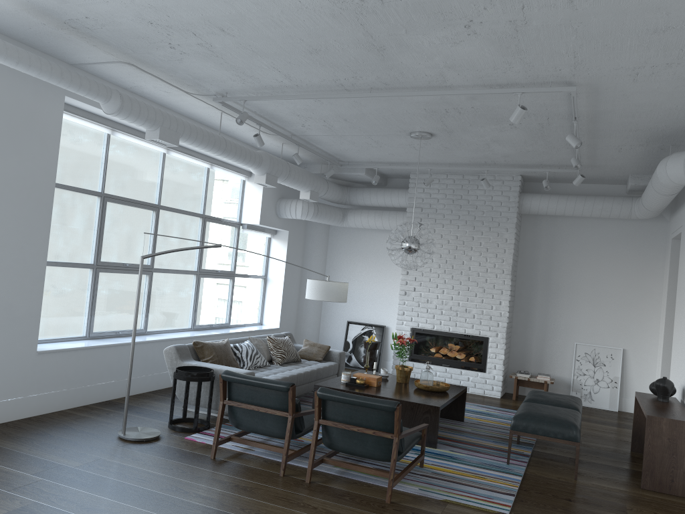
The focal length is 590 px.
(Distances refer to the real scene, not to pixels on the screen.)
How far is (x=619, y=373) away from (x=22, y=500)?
24.8 feet

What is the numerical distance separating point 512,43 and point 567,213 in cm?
493

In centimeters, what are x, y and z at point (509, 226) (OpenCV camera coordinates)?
(241, -44, 858)

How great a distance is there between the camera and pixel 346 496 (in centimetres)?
417

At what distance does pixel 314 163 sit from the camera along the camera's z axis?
30.4 ft

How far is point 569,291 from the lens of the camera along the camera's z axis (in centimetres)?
876

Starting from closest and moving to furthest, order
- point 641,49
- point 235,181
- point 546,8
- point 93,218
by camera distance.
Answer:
point 546,8 < point 641,49 < point 93,218 < point 235,181

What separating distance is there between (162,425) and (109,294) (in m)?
17.3

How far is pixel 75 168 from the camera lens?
20.3 meters

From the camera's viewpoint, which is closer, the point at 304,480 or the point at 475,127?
the point at 304,480

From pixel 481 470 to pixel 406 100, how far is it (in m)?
3.36

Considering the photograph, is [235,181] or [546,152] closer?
[546,152]

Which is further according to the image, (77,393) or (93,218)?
(93,218)

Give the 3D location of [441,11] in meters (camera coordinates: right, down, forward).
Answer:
(0.61, -1.52, 3.67)

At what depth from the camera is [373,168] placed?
8.69m

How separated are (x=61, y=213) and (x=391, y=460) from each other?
695 inches

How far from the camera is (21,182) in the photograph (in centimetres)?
509

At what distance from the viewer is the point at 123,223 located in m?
22.6

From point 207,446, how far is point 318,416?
3.87 ft

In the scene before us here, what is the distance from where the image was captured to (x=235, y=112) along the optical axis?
626 centimetres

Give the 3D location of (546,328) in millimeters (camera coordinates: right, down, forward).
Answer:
(3049, 1063, 8851)

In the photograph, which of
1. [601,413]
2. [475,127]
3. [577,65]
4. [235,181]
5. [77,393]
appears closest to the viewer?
[577,65]

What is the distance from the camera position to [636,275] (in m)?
8.43
